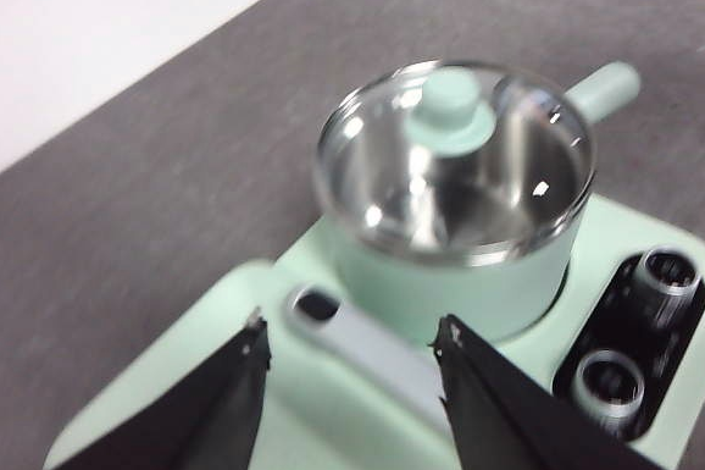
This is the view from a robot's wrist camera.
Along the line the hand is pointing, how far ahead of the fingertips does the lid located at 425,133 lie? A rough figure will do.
The lid located at 425,133: 18 centimetres.
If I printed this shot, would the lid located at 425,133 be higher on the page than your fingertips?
Yes.
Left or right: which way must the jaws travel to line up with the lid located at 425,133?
right
